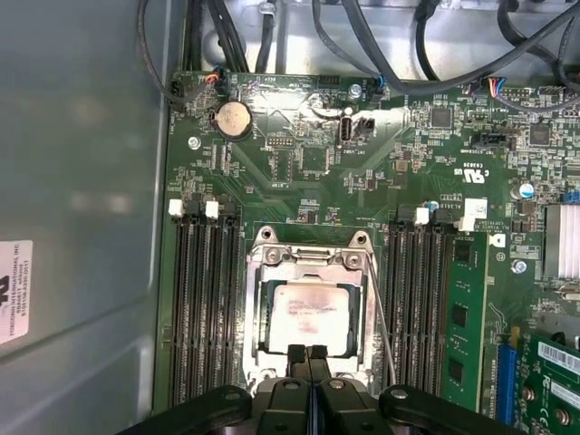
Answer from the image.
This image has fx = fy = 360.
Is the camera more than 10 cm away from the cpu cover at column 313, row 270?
yep

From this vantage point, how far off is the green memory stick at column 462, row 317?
18.8 cm

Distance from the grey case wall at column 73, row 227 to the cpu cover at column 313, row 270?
12.0 cm

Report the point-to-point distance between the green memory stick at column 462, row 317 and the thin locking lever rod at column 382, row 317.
4.2 cm

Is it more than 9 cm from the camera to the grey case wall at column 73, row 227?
yep

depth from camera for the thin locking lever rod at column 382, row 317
20.7 cm

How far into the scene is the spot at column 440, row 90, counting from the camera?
20.4 cm

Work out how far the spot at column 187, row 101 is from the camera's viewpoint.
20.1 cm

